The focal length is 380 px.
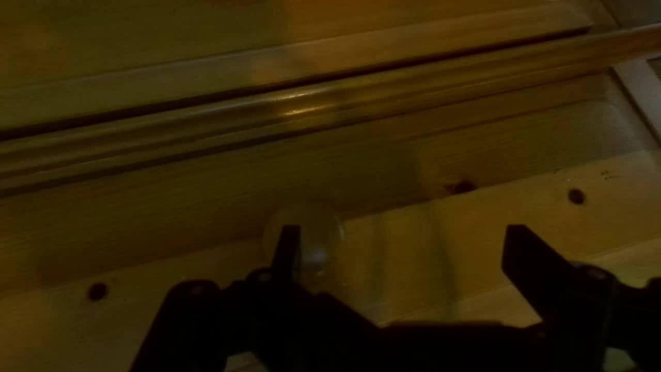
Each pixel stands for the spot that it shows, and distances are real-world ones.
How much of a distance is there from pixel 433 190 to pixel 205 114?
0.480ft

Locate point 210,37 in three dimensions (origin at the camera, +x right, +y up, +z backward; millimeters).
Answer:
(-82, 101, -254)

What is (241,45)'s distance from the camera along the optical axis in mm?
253

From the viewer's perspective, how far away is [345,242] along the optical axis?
21.4cm

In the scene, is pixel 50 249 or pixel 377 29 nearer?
pixel 50 249

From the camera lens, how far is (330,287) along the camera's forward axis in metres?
0.202

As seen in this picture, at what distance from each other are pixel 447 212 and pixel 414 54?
0.114m

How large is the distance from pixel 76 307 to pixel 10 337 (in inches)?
1.18

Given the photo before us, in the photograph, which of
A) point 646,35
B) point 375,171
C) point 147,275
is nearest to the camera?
point 147,275

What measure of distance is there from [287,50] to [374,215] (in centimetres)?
12.6

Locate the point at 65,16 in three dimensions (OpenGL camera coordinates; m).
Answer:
(-0.177, 0.114, -0.251)

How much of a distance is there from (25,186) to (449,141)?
25.7cm

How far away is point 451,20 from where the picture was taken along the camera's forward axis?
0.280 meters

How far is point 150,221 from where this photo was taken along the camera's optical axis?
0.703 feet

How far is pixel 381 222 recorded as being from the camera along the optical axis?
0.222 meters

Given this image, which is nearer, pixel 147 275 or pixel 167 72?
pixel 147 275

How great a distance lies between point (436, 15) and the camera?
28.1cm

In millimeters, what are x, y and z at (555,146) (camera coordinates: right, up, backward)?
(152, 29, -258)

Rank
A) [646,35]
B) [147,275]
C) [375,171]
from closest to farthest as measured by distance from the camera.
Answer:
[147,275], [375,171], [646,35]

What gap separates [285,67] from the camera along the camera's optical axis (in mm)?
249

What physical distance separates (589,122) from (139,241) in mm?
305

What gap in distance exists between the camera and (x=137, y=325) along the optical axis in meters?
0.189
